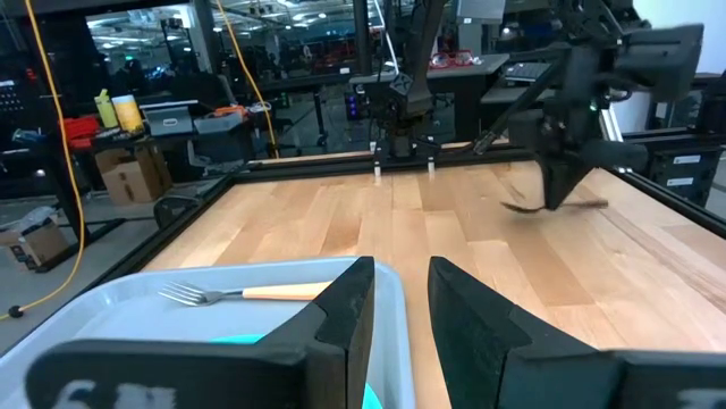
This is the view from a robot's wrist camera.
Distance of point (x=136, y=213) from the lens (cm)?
approx. 341.7 cm

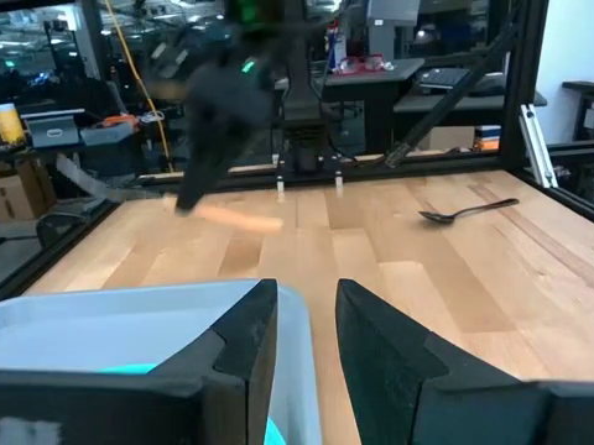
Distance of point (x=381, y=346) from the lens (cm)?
approx. 7.2 cm

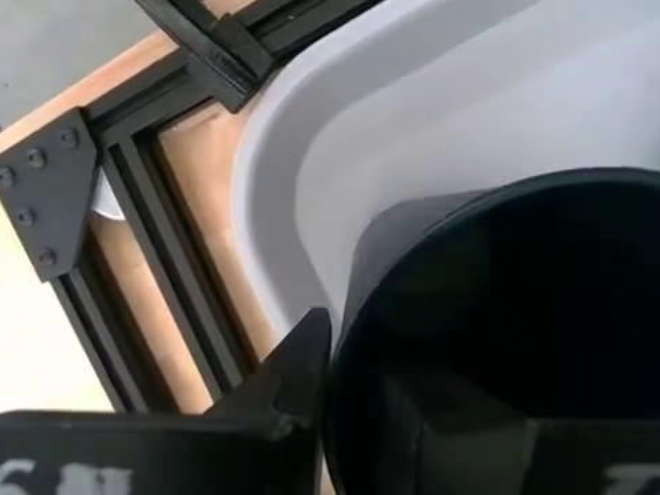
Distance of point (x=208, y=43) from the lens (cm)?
approx. 15.3 cm

